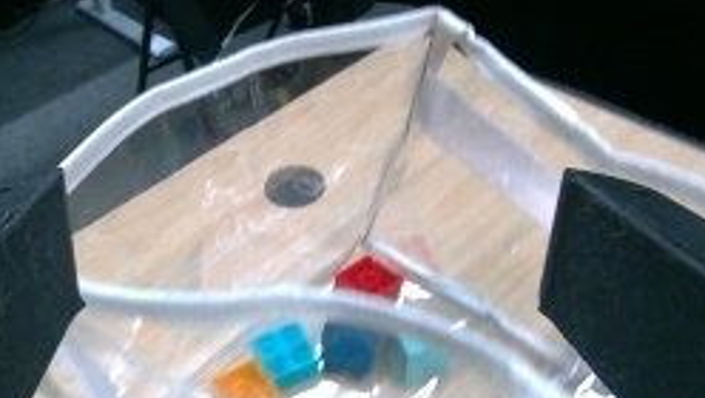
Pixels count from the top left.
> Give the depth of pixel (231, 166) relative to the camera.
The camera is 51.3 cm from pixel (231, 166).
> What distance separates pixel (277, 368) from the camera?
Maybe 35.7 cm.
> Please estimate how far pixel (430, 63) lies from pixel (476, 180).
I get 22.4 cm.
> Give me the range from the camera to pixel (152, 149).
Roughly 25.4 cm from the viewpoint.
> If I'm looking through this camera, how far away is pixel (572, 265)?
I'd estimate 9.2 cm.
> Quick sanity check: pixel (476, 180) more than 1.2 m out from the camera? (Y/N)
N
